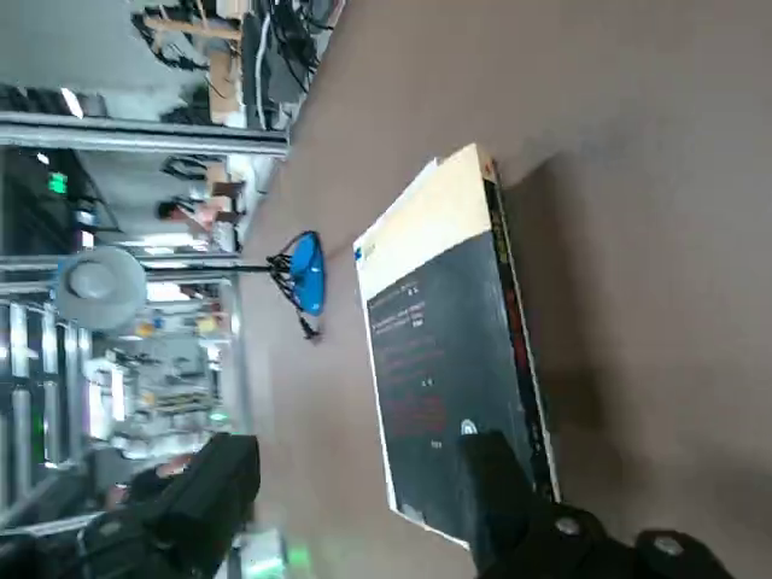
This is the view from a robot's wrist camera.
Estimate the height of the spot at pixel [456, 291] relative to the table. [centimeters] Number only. 5.5
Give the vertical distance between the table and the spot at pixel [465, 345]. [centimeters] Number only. 5.6
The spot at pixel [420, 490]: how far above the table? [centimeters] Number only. 5.9
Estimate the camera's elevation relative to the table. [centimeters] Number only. 18.9
